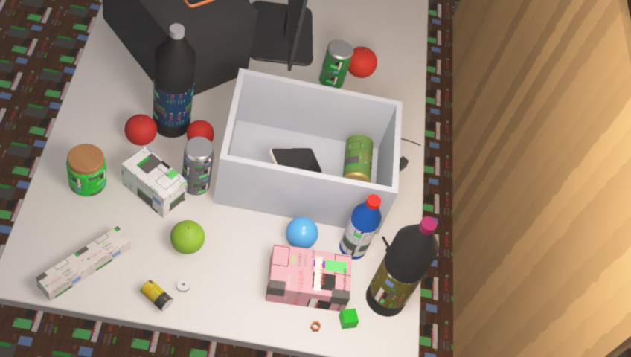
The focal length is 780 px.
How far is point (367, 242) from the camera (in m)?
1.668
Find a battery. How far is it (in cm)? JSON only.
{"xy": [156, 295], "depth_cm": 155.0}
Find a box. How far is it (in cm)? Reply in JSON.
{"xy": [309, 278], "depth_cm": 160.0}
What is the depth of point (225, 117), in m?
1.881
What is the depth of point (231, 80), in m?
1.953
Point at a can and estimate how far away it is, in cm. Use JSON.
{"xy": [335, 63], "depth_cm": 191.8}
